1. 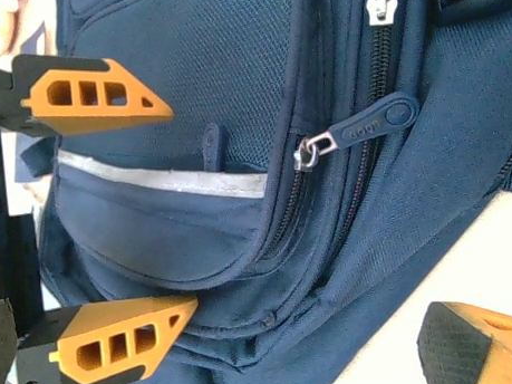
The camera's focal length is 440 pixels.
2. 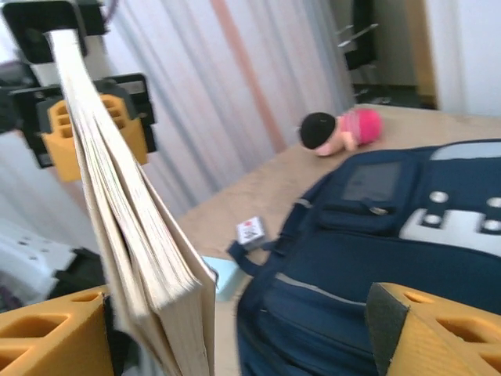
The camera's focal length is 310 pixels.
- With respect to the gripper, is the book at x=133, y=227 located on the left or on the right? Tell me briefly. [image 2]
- The book at x=133, y=227? left.
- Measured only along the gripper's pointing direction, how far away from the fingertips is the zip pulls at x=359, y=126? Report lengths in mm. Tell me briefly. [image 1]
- The zip pulls at x=359, y=126: 69 millimeters.
